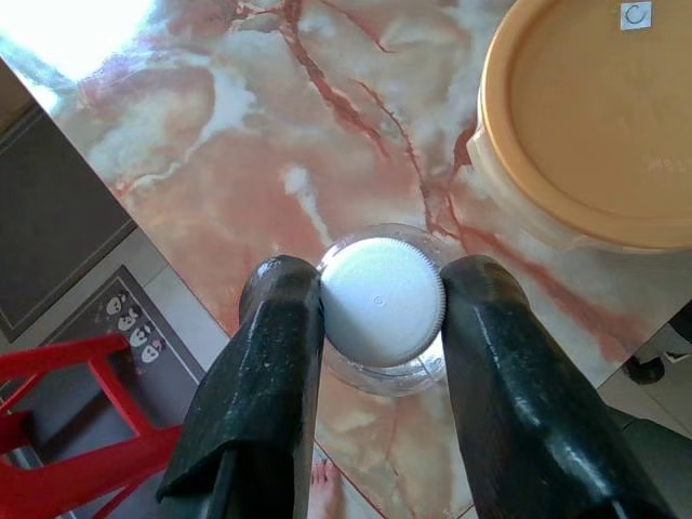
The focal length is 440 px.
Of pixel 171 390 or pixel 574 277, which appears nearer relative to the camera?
pixel 574 277

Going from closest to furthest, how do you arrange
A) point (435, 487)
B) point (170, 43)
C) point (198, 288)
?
point (435, 487), point (198, 288), point (170, 43)

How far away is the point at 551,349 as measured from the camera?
0.215 ft

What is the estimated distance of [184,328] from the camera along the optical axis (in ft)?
3.435

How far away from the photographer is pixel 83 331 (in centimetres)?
110.2

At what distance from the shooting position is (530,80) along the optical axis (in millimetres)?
179

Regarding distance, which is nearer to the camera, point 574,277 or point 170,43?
point 574,277

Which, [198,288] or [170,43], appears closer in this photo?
[198,288]

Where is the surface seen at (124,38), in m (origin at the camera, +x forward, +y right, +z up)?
(0.291, -0.149, 0.146)

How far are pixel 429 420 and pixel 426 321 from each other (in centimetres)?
13.9

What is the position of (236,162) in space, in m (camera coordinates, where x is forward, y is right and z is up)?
(0.257, -0.066, 0.056)

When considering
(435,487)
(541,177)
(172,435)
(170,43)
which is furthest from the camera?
(172,435)

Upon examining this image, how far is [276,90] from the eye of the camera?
0.261 metres

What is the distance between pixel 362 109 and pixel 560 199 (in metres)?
0.125

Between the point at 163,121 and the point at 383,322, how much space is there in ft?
0.785

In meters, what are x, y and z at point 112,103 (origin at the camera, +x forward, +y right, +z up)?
(0.283, -0.153, 0.100)

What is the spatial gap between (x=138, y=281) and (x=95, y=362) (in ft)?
0.734

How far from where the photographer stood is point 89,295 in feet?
3.675

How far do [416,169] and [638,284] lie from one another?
0.120 m

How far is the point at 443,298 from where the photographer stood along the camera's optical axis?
0.093 m

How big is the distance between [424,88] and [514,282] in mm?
189

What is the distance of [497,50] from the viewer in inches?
7.05

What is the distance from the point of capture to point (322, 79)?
257 mm
